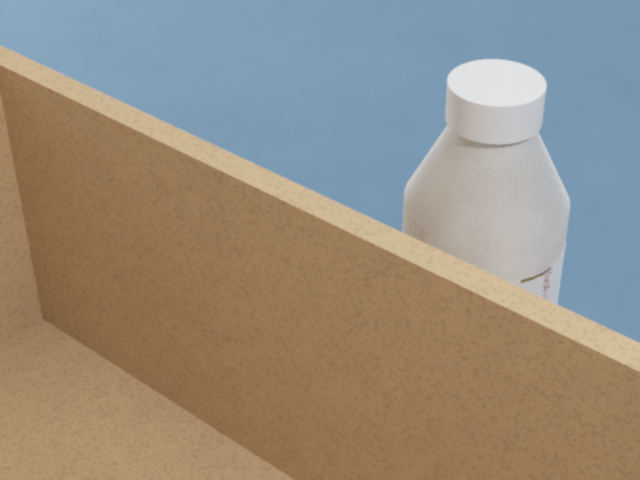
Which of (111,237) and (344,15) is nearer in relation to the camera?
(111,237)

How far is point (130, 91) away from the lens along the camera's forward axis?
653mm

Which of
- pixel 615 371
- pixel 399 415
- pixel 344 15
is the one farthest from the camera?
pixel 344 15

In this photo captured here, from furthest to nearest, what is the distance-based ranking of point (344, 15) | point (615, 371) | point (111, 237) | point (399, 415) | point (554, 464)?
point (344, 15)
point (111, 237)
point (399, 415)
point (554, 464)
point (615, 371)

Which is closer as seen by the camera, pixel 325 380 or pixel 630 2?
pixel 325 380

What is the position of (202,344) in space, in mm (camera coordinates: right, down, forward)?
(-41, 36, 418)

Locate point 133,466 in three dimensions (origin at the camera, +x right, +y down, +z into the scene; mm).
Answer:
(-66, 80, 425)

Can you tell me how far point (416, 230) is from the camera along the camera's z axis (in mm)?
383

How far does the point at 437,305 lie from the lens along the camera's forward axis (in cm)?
32.8

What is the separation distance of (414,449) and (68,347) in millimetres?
172

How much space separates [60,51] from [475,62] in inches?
14.78

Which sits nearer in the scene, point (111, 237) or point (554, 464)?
point (554, 464)

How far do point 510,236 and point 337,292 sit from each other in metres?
0.058

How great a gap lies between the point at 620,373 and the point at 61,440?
0.730ft

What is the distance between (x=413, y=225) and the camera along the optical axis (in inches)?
15.13

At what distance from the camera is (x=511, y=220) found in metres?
0.369

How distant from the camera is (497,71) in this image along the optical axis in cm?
37.2

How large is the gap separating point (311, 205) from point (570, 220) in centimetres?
23.3

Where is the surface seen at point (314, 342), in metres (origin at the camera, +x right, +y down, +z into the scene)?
(-0.002, 0.032, 0.374)

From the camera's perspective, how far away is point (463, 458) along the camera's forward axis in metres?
0.351

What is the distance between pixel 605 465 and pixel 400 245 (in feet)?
0.262

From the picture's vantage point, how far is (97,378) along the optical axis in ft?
1.517

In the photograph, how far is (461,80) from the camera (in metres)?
0.368
